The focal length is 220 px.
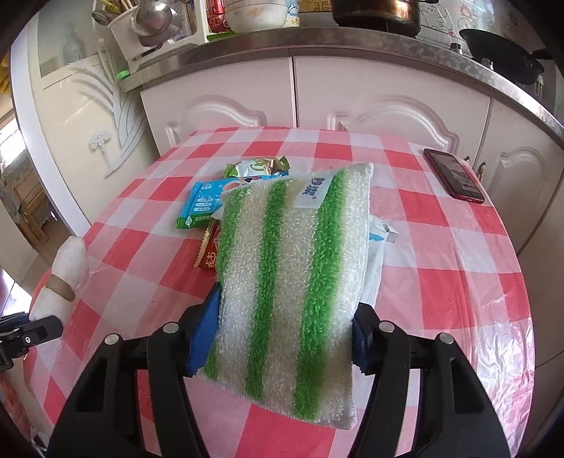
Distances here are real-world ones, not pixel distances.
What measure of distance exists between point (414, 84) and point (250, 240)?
407 millimetres

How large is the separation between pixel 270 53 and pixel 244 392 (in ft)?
1.495

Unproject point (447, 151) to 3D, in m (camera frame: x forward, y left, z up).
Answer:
(0.330, -0.356, 0.165)

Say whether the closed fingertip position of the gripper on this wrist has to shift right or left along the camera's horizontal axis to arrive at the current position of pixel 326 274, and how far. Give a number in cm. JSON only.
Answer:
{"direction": "right", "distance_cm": 1.9}

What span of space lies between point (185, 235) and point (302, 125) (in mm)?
320

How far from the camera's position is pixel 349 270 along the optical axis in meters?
0.090

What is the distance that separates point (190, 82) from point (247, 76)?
0.453 feet

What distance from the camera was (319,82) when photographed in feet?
1.068

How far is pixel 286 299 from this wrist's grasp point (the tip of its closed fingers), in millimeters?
35

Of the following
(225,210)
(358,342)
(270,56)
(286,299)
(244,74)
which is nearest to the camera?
(358,342)

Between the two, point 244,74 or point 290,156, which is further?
point 244,74

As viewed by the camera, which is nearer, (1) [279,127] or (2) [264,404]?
(2) [264,404]

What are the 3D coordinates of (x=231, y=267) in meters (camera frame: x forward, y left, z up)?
(0.111, 0.025, -0.020)

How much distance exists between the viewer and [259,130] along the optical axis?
0.397 m

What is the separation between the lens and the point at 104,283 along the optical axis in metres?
0.176

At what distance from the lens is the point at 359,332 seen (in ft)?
0.249

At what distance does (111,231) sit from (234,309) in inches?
9.91

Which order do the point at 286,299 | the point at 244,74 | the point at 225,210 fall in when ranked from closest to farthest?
the point at 286,299 < the point at 225,210 < the point at 244,74

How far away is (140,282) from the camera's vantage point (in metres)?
0.176

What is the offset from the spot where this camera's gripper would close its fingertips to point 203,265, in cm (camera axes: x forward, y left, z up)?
(4.0, 6.3, 0.7)

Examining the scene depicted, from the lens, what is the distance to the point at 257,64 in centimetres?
32.1

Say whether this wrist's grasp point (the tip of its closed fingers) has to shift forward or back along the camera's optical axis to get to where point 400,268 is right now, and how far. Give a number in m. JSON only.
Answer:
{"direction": "forward", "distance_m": 0.032}

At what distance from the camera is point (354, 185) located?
0.332ft

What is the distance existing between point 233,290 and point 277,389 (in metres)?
0.055

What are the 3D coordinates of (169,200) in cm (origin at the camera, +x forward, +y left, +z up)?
(26.4, 14.9, 4.0)

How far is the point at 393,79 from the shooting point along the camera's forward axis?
0.908ft

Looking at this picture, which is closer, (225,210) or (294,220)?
(294,220)
